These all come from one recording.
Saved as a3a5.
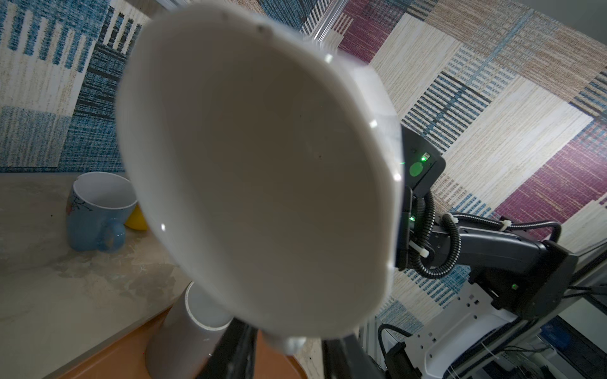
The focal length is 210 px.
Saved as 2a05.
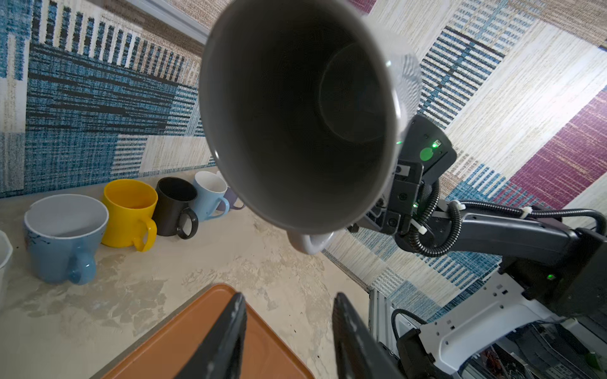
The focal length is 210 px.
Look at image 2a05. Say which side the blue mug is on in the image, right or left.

Left.

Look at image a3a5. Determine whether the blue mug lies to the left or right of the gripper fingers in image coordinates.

Left.

